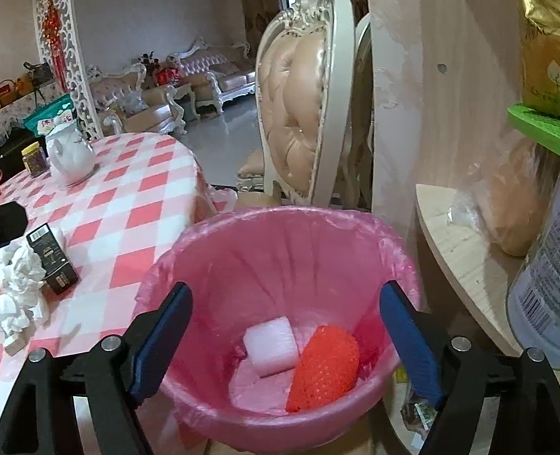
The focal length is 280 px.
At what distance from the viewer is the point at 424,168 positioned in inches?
11.23

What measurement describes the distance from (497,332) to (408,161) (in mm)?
232

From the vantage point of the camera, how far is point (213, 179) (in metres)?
2.282

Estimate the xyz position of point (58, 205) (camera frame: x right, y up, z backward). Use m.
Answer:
(-0.481, 0.040, -0.475)

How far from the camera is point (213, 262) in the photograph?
315 mm

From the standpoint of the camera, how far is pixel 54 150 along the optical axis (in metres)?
0.472

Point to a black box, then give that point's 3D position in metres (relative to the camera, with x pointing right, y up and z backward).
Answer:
(51, 257), at (-0.268, -0.040, -0.252)

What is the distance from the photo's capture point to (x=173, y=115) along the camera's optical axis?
9.859ft

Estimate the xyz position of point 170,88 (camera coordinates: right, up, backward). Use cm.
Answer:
(-135.8, 168.3, -299.0)

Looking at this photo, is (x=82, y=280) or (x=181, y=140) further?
(x=181, y=140)

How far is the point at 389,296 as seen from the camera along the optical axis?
10.3 centimetres

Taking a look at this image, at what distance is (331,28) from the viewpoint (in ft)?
1.122

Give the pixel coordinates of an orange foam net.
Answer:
[323, 362]

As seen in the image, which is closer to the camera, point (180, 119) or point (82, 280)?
point (82, 280)

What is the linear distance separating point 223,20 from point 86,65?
10.152ft

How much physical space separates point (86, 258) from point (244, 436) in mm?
306

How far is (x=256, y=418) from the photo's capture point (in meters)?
0.139

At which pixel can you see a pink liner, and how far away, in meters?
[284,241], 0.343 meters

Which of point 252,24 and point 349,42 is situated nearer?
point 349,42

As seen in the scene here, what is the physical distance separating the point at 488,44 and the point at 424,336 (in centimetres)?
27.5
